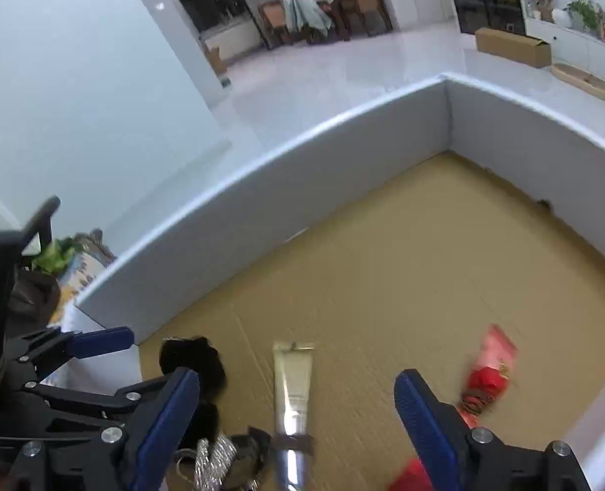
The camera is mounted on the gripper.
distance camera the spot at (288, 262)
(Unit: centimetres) ~29.3 cm
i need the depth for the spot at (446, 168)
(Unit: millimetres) ~316 mm
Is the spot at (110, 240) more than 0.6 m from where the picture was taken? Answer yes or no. yes
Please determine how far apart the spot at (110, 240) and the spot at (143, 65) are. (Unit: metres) ~0.974 m
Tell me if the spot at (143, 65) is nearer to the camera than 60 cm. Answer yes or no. no
